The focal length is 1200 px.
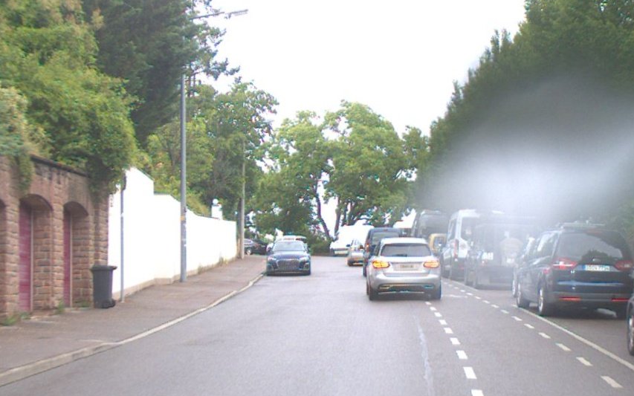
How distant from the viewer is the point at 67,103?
88.0 feet

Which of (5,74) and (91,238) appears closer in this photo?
(5,74)

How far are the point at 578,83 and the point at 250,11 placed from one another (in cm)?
1819

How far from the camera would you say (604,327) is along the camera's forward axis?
20.1m

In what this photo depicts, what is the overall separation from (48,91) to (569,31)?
451 inches

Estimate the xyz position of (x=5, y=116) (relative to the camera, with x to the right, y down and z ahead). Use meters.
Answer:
(-5.49, -1.37, 21.90)

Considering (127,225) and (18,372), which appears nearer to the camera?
(18,372)

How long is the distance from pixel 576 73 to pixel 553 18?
3.56 ft

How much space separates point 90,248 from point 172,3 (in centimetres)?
1061

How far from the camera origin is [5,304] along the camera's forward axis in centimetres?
2208

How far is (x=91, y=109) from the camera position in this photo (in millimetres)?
27084

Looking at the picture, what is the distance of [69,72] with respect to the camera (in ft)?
94.1

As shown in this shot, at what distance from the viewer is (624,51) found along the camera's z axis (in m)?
22.4

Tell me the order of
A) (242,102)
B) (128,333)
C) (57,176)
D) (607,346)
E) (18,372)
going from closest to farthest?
(18,372) → (607,346) → (128,333) → (57,176) → (242,102)

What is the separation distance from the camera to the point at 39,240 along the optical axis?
2526 centimetres

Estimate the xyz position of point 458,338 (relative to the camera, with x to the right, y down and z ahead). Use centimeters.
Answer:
(209, 198, 1766)

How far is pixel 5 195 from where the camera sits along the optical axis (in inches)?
865

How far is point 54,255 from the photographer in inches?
994

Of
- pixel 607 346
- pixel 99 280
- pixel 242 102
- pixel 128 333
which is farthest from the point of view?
pixel 242 102

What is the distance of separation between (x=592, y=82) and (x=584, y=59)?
1519mm

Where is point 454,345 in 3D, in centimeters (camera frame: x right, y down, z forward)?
(189, 193, 1637)

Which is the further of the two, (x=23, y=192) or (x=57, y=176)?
(x=57, y=176)

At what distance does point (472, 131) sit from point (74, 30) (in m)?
19.8
